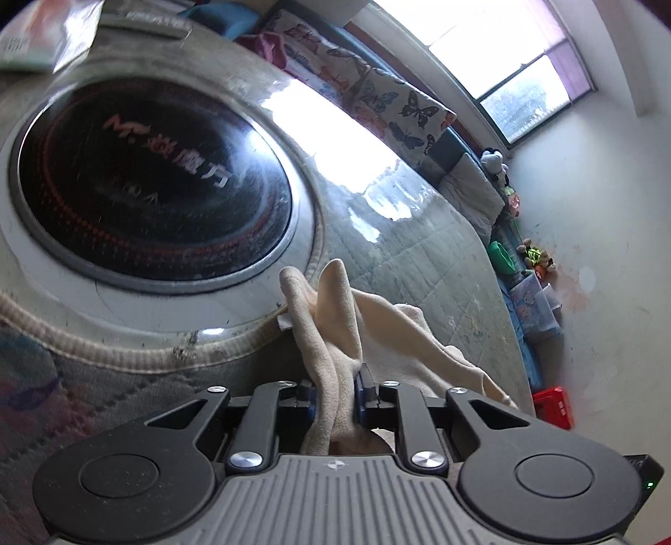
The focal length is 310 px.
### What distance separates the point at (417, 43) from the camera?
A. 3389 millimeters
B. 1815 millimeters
B

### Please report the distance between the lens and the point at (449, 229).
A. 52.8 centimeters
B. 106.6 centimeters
A

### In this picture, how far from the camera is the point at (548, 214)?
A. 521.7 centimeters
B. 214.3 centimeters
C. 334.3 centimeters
B

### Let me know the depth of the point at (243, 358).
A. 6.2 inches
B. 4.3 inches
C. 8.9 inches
A

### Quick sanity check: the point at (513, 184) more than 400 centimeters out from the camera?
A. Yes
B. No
B

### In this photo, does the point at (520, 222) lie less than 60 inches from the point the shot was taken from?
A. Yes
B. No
B

